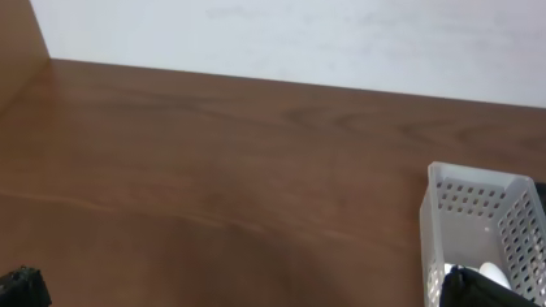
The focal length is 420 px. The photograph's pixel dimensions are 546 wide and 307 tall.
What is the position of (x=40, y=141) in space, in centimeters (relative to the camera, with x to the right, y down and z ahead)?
(-39.5, -2.1, 68.6)

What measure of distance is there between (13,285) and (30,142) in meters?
0.703

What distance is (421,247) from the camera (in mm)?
583

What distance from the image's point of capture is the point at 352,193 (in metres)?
0.642

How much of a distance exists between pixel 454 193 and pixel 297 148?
24.1 cm

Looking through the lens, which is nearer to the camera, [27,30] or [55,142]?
[55,142]

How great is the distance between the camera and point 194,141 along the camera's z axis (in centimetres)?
70.3

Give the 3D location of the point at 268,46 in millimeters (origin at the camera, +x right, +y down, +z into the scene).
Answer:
(-10, -197, 775)

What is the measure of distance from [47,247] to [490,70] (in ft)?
2.507

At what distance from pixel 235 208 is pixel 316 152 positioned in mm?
171

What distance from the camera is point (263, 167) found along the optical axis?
67.0 centimetres

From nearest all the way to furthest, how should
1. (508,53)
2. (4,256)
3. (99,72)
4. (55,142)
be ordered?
(4,256) < (55,142) < (508,53) < (99,72)

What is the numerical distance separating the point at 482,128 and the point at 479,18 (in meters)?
0.187

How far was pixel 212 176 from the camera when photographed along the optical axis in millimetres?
652

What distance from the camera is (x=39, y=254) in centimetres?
54.0

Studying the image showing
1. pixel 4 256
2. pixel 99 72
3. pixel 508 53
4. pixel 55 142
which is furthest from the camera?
pixel 99 72

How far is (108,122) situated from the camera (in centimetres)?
72.5

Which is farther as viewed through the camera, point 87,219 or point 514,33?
point 514,33

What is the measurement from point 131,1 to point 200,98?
214 millimetres

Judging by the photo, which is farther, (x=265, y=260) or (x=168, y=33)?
(x=168, y=33)

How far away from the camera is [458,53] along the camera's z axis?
2.441ft

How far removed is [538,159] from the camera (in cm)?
71.3

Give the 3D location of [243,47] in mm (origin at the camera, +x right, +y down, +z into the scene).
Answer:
(-56, -198, 783)
